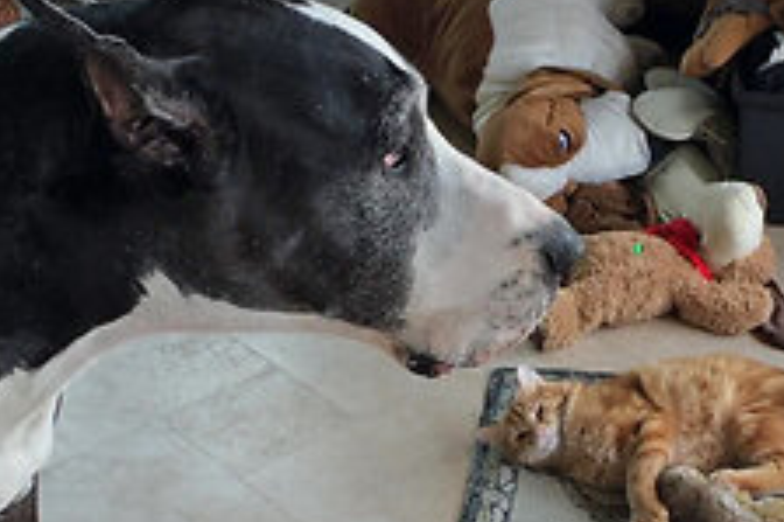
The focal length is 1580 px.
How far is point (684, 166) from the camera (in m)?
2.885
